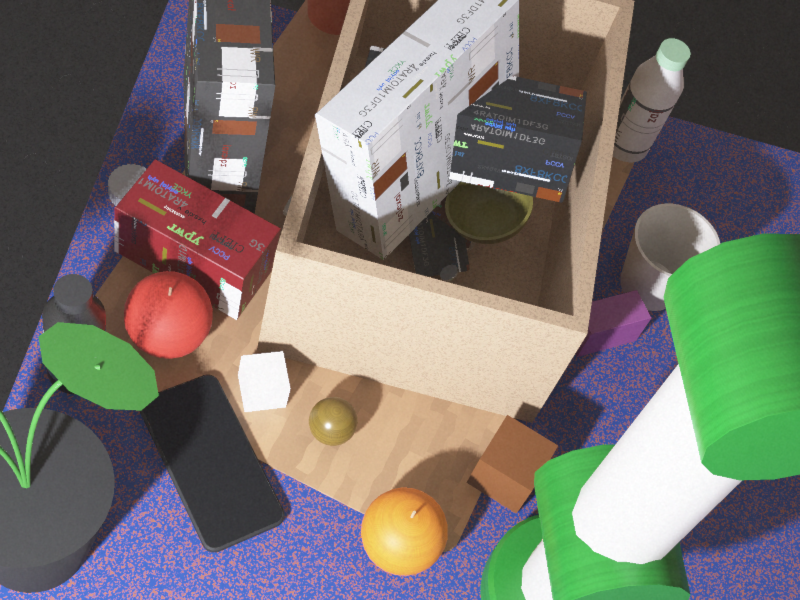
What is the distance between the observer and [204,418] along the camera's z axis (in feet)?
3.87

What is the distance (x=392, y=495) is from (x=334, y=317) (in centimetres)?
15.9

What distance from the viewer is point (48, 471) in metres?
1.02

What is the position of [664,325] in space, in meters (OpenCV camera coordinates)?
(0.259, 0.025, 1.330)

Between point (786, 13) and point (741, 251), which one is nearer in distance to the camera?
point (741, 251)

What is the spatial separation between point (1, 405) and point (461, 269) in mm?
831

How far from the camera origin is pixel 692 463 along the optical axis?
2.752ft

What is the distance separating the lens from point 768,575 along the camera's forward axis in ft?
3.98

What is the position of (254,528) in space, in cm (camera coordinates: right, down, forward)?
(-12.2, 19.1, 113.8)

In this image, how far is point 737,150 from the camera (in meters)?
1.46

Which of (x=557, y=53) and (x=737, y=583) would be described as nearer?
(x=737, y=583)

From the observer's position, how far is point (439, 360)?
3.883 ft

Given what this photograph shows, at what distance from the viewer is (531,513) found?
120.2cm

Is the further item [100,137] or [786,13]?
[786,13]

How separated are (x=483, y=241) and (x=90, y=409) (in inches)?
14.81

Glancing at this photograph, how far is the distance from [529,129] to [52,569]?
1.759 ft

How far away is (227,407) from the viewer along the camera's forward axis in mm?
1189
